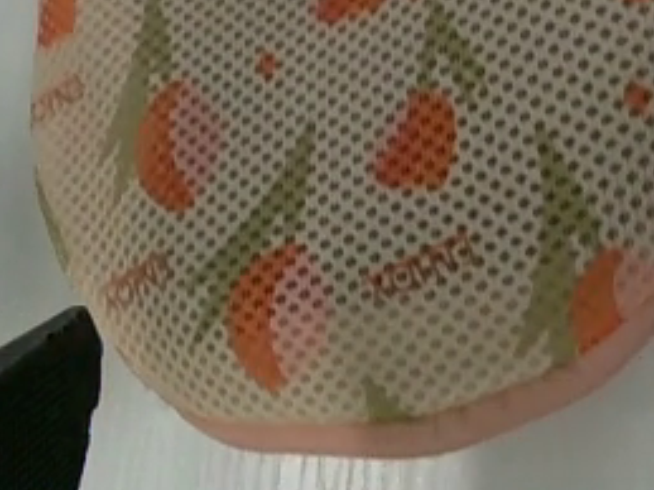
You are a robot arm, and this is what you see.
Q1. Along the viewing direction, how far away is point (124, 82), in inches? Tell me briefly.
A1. Along the camera's viewing axis, point (124, 82) is 9.2 in out.

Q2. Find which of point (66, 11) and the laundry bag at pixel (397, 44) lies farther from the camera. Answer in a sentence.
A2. Looking at point (66, 11) and the laundry bag at pixel (397, 44), the one further back is point (66, 11).

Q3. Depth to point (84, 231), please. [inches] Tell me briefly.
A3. Measured from the camera, point (84, 231) is 9.2 in away.

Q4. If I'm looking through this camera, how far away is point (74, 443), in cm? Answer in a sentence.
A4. The estimated depth of point (74, 443) from the camera is 14.2 cm.

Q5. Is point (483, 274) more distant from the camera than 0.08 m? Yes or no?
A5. yes

